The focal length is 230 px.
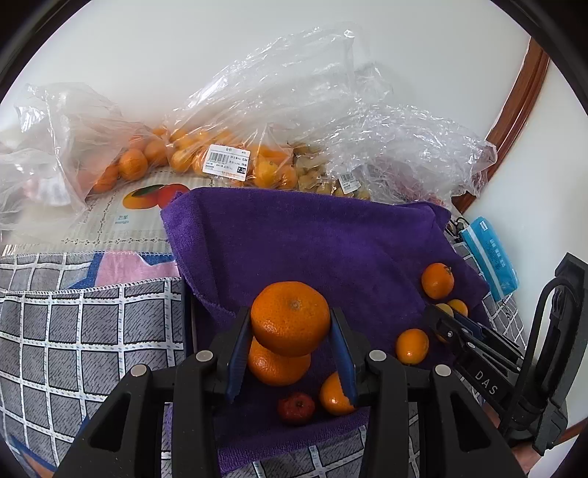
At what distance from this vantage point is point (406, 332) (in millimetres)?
172

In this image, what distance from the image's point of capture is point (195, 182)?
24.5 cm

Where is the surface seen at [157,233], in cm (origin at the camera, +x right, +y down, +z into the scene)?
(-12.5, -2.1, 18.7)

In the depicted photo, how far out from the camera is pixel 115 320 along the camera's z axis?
12.9 centimetres

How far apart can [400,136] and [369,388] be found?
0.286 metres

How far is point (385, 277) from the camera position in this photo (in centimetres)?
22.8

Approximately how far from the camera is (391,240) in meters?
0.270

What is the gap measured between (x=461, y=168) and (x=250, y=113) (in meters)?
0.255

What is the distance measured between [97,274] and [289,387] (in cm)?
18.1

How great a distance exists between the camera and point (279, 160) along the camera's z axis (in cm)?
25.6

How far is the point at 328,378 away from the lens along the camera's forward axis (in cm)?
13.4

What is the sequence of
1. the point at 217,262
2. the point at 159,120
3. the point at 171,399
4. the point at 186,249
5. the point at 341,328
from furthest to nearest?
the point at 159,120
the point at 217,262
the point at 186,249
the point at 341,328
the point at 171,399

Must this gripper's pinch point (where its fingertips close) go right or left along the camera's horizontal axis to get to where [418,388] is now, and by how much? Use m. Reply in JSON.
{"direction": "right", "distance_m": 0.047}

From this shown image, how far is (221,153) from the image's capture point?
0.235m

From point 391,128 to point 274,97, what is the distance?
0.495ft

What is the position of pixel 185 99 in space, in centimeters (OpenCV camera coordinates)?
(-14.4, -21.7, 23.4)

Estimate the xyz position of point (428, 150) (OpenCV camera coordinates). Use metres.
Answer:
(0.182, -0.137, 0.232)

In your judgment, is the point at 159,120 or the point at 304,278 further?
the point at 159,120

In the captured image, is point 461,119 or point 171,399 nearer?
point 171,399

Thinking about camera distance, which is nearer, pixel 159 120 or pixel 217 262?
pixel 217 262

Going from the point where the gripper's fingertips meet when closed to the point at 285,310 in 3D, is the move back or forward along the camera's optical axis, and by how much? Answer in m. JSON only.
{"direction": "back", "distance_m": 0.030}

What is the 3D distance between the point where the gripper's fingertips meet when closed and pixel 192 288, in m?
0.063

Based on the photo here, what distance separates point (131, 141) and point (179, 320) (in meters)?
0.231

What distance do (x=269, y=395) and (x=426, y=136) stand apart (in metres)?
0.314

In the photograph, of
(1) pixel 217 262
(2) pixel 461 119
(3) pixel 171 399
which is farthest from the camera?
(2) pixel 461 119

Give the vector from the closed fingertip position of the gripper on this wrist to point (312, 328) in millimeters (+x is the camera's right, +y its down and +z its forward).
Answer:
(11, -1, -31)

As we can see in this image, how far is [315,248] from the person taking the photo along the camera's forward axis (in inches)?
8.90
